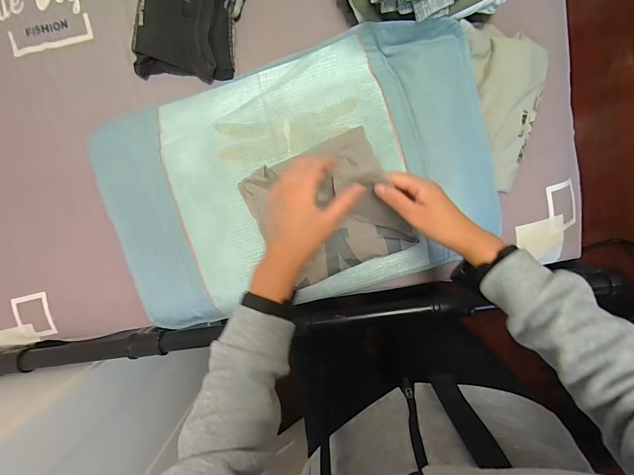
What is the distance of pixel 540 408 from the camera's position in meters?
0.43

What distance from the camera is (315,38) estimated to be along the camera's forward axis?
0.64 metres

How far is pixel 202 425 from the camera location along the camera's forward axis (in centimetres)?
30.9

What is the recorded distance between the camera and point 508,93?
0.56 metres

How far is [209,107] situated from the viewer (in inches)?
24.72

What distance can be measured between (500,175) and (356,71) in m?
0.33

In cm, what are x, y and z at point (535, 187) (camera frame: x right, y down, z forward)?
(41.4, -9.5, 62.8)

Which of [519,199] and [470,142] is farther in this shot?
[519,199]

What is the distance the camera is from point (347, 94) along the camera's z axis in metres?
0.58

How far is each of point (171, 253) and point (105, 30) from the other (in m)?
0.46

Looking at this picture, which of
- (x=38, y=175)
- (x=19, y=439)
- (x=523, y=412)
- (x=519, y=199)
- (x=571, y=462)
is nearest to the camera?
(x=571, y=462)

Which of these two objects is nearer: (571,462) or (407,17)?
(571,462)

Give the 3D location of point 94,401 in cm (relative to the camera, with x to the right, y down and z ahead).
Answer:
(-41.7, 30.7, 62.1)

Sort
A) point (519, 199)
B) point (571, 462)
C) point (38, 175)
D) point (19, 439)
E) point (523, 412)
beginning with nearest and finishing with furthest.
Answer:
point (571, 462), point (523, 412), point (19, 439), point (519, 199), point (38, 175)

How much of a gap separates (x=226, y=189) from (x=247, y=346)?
33.5cm

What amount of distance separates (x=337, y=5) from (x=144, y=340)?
72.2 centimetres

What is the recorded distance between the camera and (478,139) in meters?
0.56

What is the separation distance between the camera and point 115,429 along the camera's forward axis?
645 mm

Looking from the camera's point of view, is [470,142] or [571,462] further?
[470,142]

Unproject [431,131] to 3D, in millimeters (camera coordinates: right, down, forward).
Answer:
(192, -178, 555)

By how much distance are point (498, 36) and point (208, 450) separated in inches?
29.02

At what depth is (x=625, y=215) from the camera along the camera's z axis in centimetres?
130.3

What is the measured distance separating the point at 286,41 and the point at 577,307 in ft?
2.11
